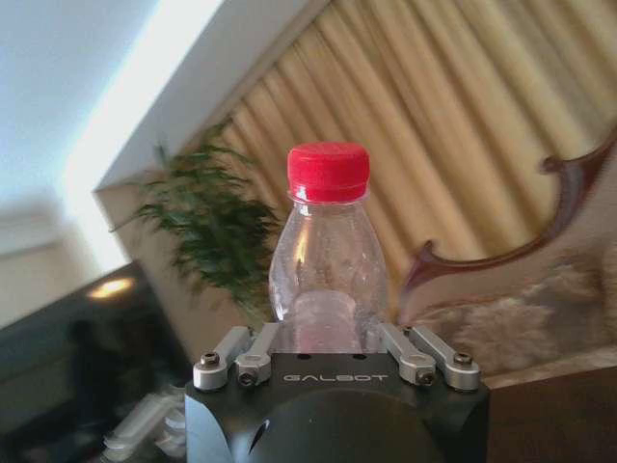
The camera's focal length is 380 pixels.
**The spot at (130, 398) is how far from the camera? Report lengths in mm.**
2189 mm

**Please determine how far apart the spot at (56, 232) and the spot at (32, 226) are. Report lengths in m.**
0.174 m

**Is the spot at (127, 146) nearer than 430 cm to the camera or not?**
yes

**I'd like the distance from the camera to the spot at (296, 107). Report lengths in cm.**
248.1 cm

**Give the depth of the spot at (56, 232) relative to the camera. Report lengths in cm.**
310.0 cm

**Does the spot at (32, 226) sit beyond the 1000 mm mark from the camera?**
yes

